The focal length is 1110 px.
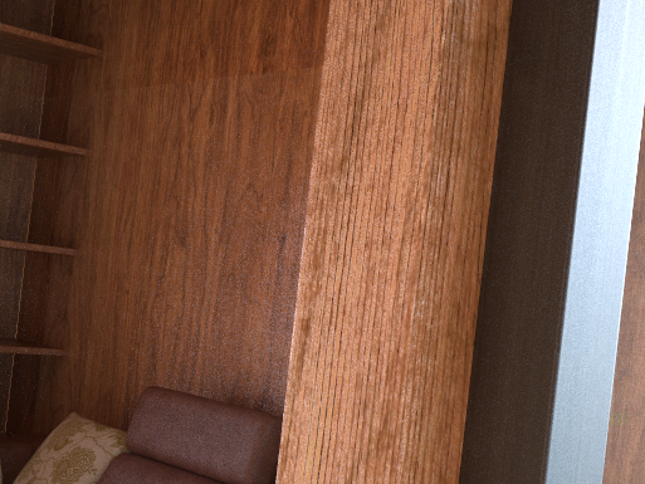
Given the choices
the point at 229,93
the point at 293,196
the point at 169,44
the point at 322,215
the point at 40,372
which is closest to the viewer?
the point at 322,215

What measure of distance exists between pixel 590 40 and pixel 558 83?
3 cm

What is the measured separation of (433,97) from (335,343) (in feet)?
0.51

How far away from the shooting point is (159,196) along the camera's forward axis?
12.6ft

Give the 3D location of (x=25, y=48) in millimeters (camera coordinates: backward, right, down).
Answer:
(-4261, -1118, -728)

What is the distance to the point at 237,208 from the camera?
350 cm

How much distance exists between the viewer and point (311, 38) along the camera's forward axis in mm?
3327

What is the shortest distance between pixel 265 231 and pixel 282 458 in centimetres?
271

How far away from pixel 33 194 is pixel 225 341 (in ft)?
4.77

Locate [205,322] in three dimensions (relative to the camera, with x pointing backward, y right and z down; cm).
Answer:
(-356, -37, 26)

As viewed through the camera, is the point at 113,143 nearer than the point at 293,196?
No

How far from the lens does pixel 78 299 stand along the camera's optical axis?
4167 millimetres

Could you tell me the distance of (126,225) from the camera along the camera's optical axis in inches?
156

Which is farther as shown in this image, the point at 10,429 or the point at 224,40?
the point at 10,429

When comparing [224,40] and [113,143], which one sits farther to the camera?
[113,143]

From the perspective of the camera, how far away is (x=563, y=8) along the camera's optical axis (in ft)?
2.06

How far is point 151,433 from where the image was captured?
10.8 feet

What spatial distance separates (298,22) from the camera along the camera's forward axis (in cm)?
338

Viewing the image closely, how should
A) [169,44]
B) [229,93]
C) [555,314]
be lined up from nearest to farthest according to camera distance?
1. [555,314]
2. [229,93]
3. [169,44]

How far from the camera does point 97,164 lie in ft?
13.7

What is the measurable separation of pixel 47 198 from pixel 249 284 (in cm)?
137

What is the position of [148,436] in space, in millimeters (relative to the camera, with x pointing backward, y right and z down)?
(-3285, -513, 577)

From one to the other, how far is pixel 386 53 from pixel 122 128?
11.5ft
